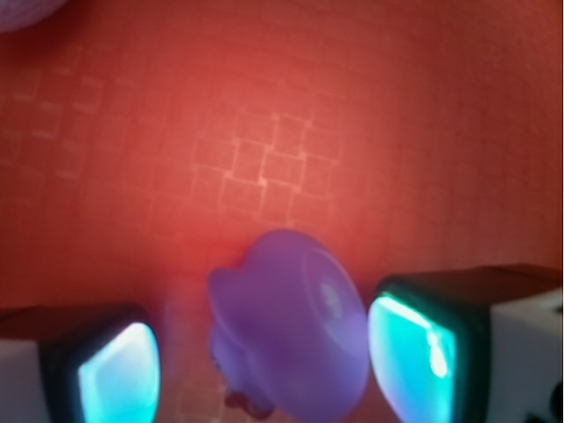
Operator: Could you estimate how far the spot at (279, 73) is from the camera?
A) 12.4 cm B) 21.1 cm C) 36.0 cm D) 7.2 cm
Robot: D
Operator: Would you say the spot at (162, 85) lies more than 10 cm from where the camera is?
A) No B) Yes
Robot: A
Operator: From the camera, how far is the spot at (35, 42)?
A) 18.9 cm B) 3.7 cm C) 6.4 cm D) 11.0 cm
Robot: C
